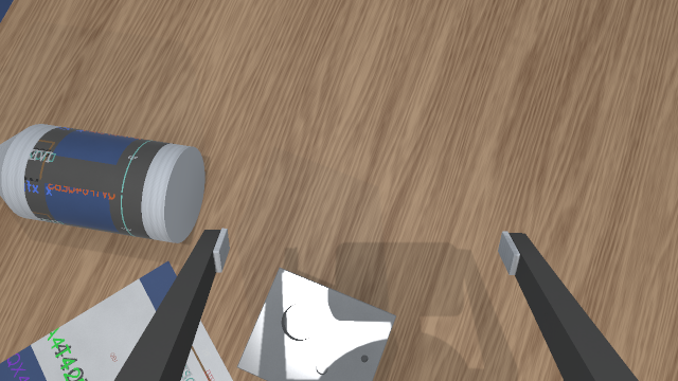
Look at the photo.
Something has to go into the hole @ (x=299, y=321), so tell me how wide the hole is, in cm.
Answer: 2.2
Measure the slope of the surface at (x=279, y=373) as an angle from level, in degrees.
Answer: 0
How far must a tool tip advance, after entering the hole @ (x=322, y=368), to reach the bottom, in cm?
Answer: 0.5
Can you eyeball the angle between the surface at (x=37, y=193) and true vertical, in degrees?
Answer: 57
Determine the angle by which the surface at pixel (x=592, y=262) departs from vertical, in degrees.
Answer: 90
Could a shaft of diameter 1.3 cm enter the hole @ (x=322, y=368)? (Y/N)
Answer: N.
